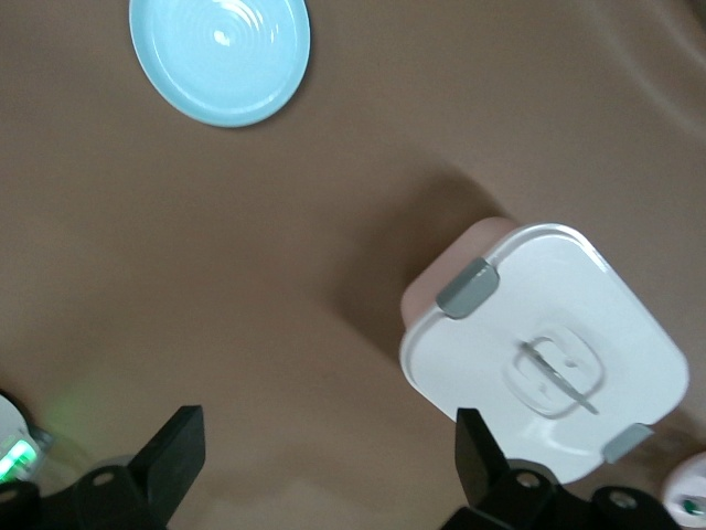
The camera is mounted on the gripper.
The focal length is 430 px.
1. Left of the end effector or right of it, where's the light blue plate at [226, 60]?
Pretty sure it's left.
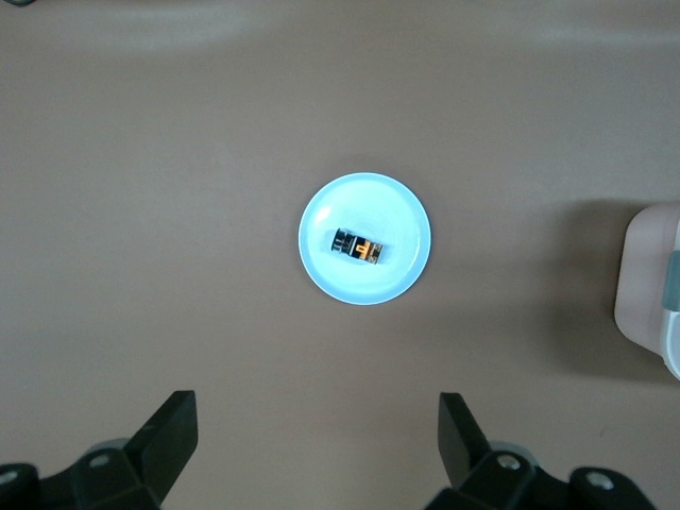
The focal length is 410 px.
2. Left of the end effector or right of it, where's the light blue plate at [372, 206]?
Pretty sure it's right.
